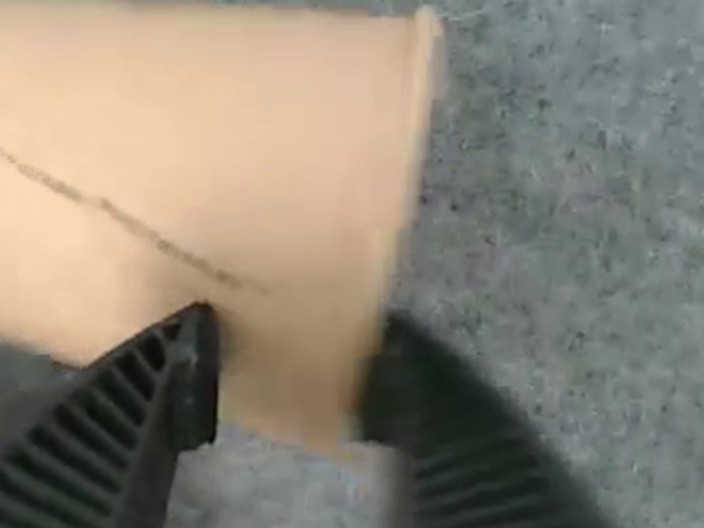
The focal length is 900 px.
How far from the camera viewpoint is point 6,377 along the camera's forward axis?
0.172 m

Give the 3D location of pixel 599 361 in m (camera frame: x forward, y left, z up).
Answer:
(0.189, -0.050, -0.020)

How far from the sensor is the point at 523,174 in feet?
0.604

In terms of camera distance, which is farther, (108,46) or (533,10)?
(533,10)

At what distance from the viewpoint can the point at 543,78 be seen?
184 mm

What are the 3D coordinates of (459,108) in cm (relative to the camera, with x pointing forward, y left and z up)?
(18.1, -2.2, 3.1)

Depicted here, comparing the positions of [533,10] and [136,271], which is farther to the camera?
[533,10]

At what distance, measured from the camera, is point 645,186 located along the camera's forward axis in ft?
0.617

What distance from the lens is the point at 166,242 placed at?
0.131m

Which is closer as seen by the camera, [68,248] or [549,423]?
[68,248]

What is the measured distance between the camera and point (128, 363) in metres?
0.115

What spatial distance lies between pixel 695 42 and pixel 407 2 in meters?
0.060

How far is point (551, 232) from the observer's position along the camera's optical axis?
0.609ft

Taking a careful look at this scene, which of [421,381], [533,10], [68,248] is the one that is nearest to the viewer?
[421,381]

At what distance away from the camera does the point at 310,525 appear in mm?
182

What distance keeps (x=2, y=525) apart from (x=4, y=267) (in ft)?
0.213

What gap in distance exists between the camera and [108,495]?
9.5 cm

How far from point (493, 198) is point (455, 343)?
0.100 feet

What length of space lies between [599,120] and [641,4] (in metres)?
0.025

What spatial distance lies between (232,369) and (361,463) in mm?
54

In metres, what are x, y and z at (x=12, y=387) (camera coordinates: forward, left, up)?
(0.172, 0.065, -0.024)

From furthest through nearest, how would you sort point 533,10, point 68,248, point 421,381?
point 533,10, point 68,248, point 421,381
